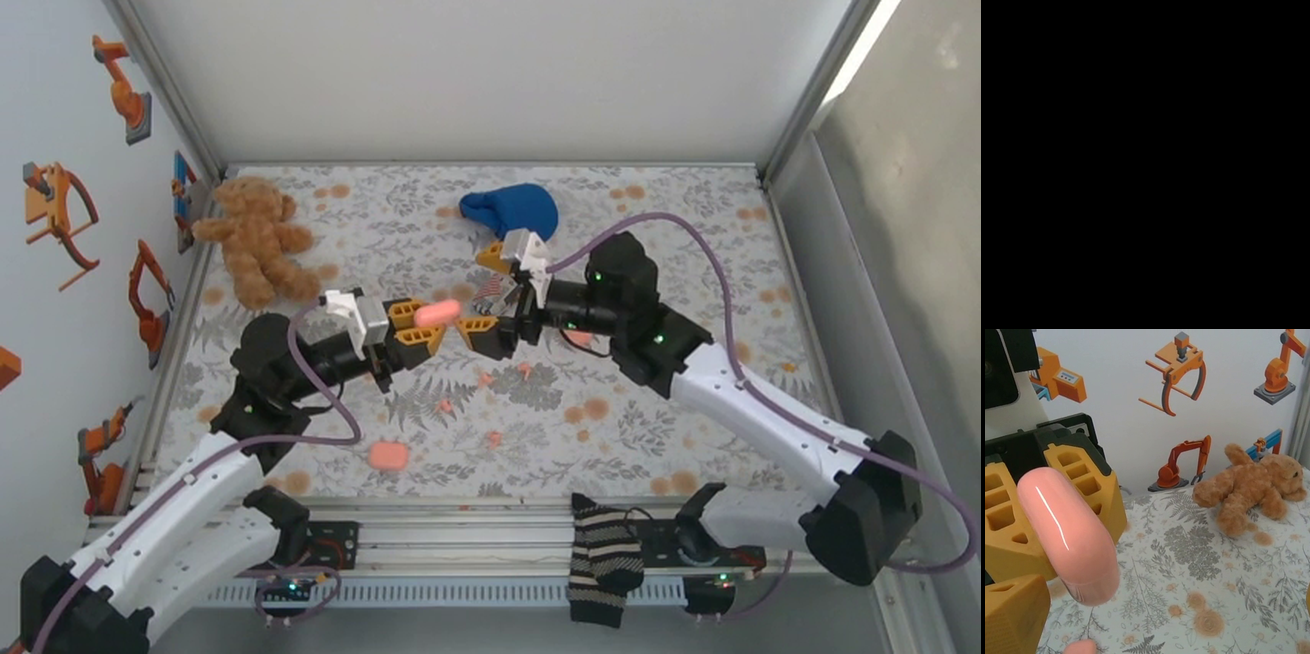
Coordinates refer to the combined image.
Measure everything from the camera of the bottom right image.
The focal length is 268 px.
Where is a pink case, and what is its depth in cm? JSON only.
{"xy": [1068, 533], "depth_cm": 9.0}
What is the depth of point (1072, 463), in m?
0.148
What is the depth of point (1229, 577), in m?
0.480
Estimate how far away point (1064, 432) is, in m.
0.155
